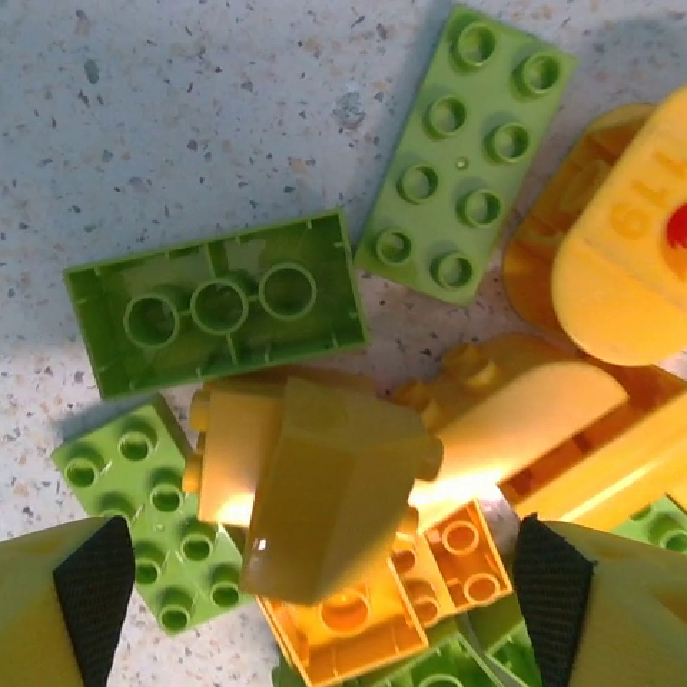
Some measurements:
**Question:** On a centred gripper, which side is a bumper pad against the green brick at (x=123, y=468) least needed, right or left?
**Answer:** right

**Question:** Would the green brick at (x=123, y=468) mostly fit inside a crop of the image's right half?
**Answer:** no

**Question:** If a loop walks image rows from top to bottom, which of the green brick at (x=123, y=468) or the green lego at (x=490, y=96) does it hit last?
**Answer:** the green brick

